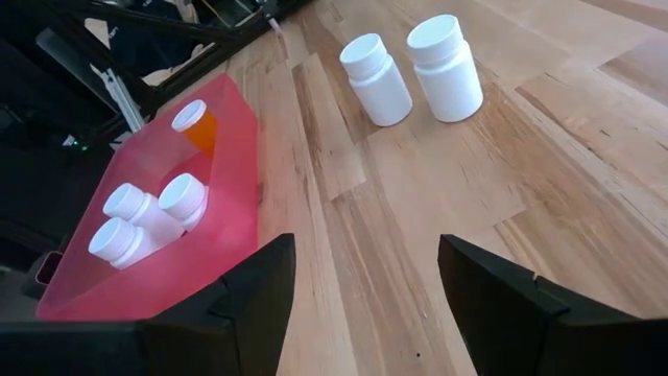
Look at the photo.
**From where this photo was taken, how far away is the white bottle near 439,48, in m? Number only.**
0.221

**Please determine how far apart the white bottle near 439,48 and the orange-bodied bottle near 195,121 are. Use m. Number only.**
0.271

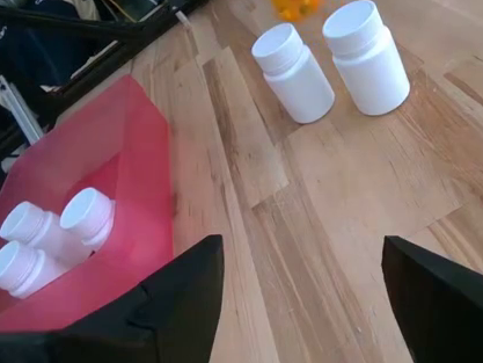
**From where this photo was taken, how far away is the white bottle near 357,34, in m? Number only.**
0.224

